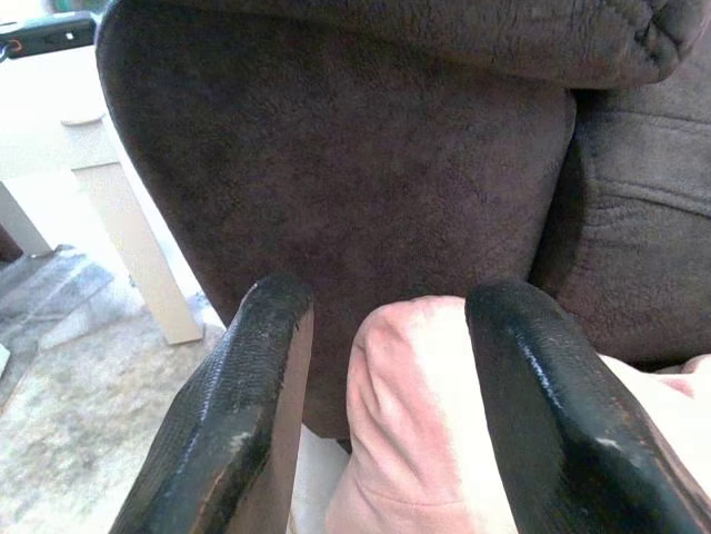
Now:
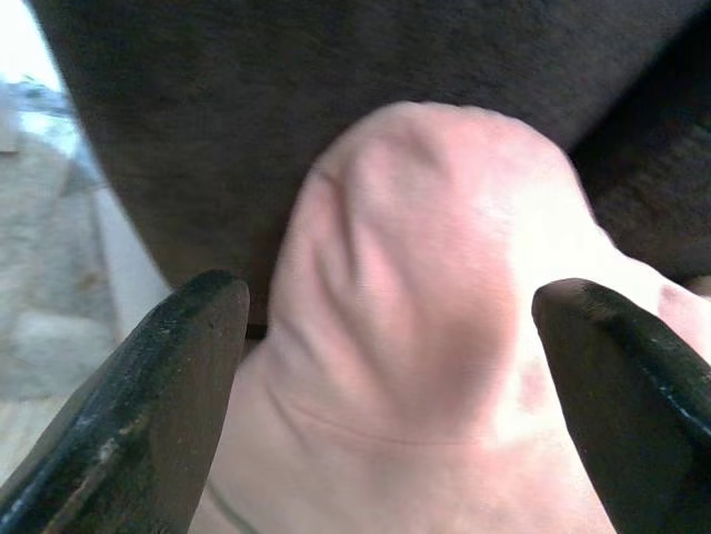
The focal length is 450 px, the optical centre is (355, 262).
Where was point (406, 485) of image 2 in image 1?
[430, 530]
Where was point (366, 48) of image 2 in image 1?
[358, 279]
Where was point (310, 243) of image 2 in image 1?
[357, 384]
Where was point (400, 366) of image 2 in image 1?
[406, 452]
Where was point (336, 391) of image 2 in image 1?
[382, 473]
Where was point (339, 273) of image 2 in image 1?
[370, 401]
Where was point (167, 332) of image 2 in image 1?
on the gripper
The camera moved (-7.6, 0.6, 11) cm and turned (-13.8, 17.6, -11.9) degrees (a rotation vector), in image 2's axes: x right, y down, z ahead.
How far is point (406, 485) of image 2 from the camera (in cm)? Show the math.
In image 1: (430, 530)
Lens distortion: small
Without the rotation = (430, 530) rotated by (13.8, -17.6, 11.9) degrees = (249, 397)
Shift in x = 249 - 406 = -157 px
Pixels from centre = 249 - 355 = -106 px
Depth = (focal length * move right - pixels from centre * move ahead) / shift = (450 * (-7.6) - (-106) * 11) / (-157) = (-3420 - (-1166)) / (-157) = -2254 / (-157) = 14.4 cm
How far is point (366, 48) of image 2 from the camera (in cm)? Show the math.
In image 1: (358, 279)
Lens distortion: small
Without the rotation = (358, 279) rotated by (13.8, -17.6, 11.9) degrees = (222, 152)
Shift in x = 222 - 366 = -144 px
Pixels from centre = 222 - 355 = -133 px
Depth = (focal length * move right - pixels from centre * move ahead) / shift = (450 * (-7.6) - (-133) * 11) / (-144) = (-3420 - (-1463)) / (-144) = -1957 / (-144) = 13.6 cm
